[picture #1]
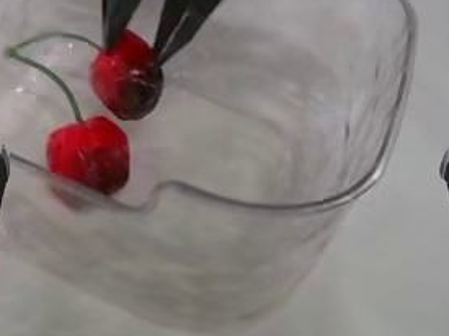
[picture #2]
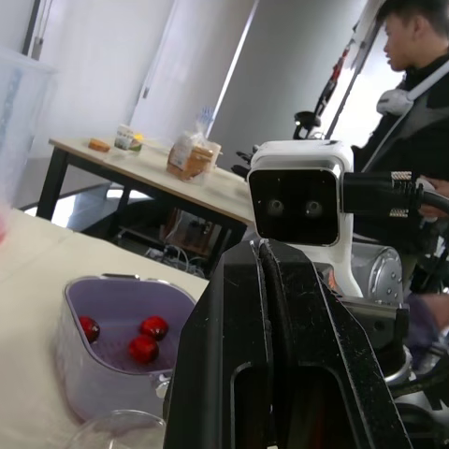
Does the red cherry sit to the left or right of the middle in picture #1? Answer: Left.
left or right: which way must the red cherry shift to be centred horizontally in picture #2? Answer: Right.
